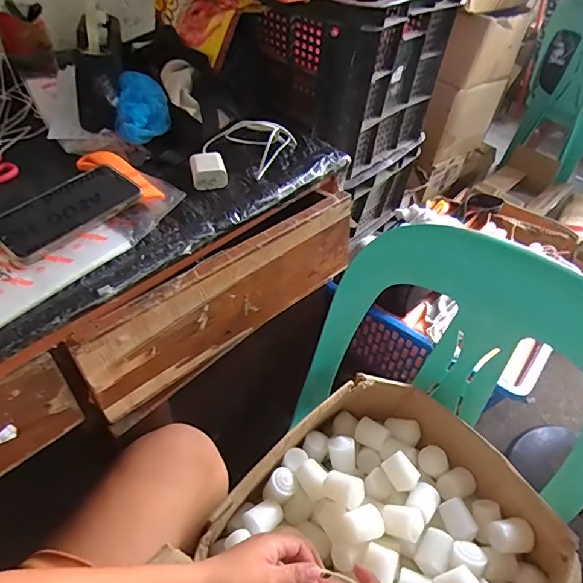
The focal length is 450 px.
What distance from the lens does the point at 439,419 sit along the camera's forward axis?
0.666m

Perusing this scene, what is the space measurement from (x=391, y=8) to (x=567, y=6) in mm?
1410

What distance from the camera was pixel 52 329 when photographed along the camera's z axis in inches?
17.09

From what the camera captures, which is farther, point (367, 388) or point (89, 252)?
point (367, 388)

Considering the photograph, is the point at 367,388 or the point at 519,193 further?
the point at 519,193

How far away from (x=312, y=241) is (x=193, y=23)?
0.423 m

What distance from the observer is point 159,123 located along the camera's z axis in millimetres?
625

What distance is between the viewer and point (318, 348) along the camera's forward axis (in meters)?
0.674

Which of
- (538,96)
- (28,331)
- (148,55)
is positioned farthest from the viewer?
(538,96)

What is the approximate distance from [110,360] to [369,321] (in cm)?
53.1

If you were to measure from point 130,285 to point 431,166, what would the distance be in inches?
50.78

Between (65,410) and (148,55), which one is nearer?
(65,410)

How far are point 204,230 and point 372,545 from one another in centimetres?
42.8

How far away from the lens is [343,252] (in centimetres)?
69.5

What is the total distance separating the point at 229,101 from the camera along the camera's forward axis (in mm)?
712

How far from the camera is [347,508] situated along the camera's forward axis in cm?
56.2

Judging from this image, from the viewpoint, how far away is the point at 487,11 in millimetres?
1334

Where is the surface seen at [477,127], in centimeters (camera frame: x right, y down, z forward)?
(64.7, -57.3, 158.2)

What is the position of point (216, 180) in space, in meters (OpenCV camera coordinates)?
(-0.096, -0.142, 0.584)

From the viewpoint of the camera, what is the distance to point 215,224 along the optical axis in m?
0.546

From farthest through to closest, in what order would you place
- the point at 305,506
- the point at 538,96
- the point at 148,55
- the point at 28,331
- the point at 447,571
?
the point at 538,96
the point at 148,55
the point at 305,506
the point at 447,571
the point at 28,331

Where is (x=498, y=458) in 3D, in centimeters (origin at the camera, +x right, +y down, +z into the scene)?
(27.5, 22.2, 60.1)

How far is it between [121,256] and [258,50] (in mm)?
442
